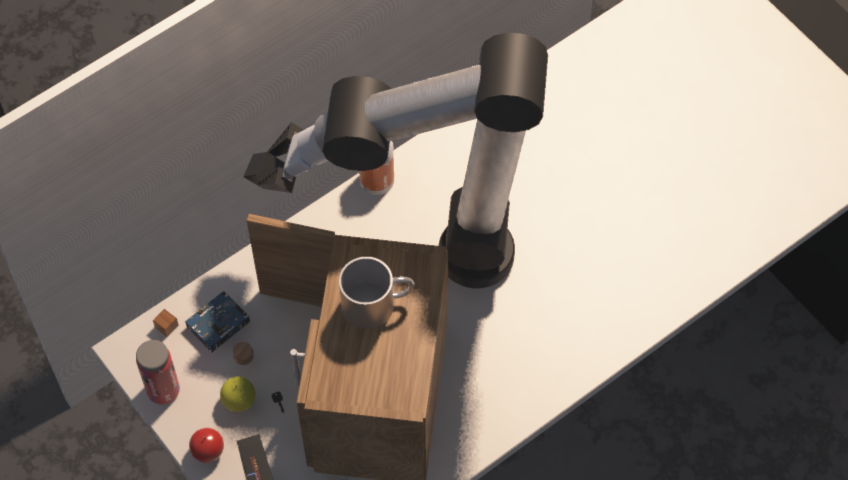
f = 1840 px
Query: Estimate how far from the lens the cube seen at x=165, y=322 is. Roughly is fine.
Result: About 11ft.
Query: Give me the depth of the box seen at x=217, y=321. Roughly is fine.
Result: About 11ft.
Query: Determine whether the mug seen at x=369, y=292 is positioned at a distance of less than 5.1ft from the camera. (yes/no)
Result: No.
